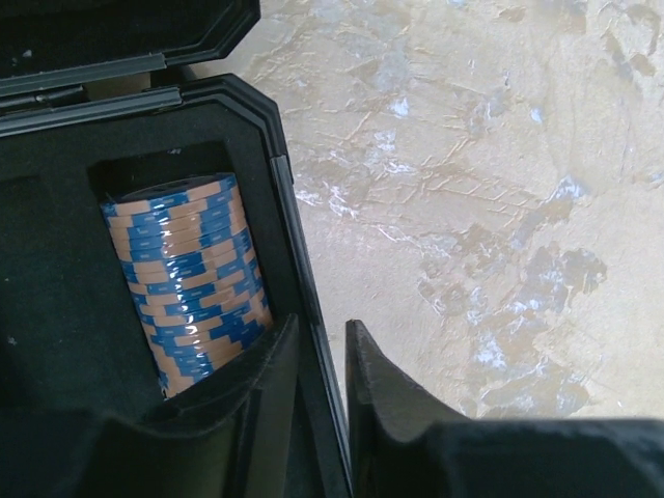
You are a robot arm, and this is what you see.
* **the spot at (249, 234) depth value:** 0.139 m.
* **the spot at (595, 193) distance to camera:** 0.249 m.
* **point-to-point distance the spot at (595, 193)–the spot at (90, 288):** 0.253 m.
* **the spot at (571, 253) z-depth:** 0.253 m.
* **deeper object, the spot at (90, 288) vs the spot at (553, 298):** The spot at (553, 298).
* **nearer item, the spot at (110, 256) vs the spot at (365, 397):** The spot at (365, 397).
